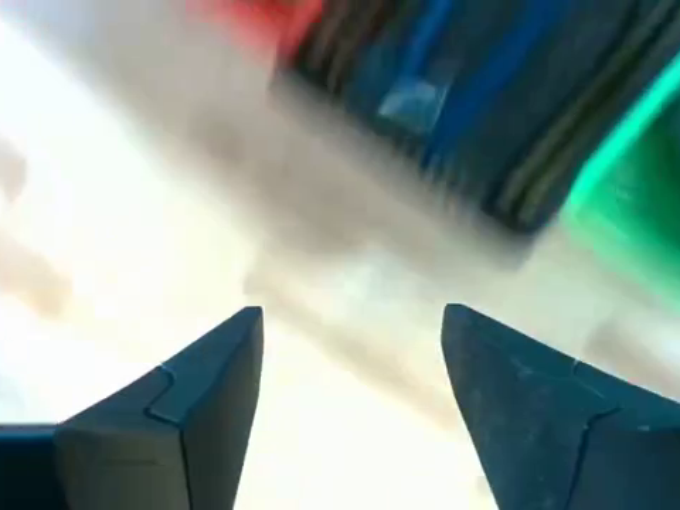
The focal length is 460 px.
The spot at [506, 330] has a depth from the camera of 3.6 inches.
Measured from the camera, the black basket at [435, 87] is 7.8 inches away.
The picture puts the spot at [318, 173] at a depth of 8.6 inches.
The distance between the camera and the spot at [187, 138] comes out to 8.7 inches.
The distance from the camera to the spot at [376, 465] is 9.5 inches.
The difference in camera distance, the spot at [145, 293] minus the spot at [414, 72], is 1.7 inches.
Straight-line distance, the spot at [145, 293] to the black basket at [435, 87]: 6.9 inches.
